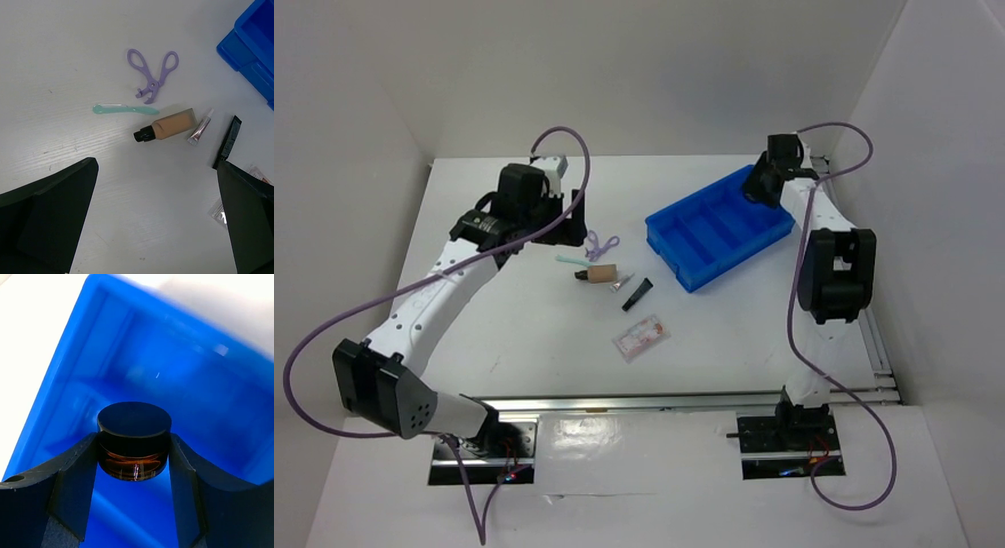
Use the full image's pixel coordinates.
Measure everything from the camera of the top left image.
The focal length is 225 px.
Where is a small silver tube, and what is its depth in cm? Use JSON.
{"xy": [200, 128], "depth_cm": 38.1}
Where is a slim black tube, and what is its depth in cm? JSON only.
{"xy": [228, 141], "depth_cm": 37.6}
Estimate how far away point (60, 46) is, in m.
0.351
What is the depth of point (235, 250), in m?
0.115
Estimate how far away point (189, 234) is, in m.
0.384
